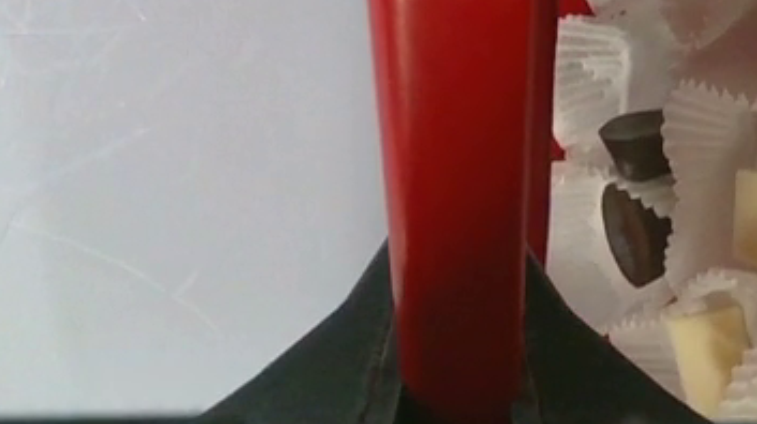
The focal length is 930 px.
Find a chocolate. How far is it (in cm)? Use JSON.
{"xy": [635, 131], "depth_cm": 28.6}
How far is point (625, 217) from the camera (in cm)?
30.8
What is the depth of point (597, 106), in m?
0.30
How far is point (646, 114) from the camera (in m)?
0.29
